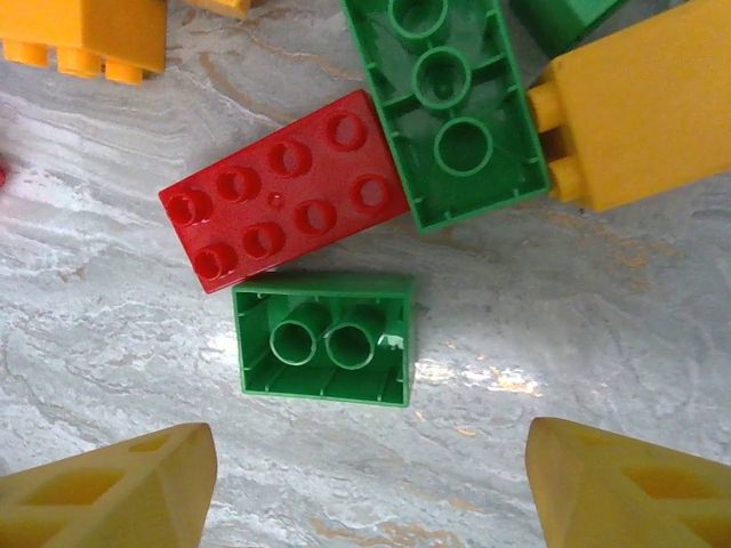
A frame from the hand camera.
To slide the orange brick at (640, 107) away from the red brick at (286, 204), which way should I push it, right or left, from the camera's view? right
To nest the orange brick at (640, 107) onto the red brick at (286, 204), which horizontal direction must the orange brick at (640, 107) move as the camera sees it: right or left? left
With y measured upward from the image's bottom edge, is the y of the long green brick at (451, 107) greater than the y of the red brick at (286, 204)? yes
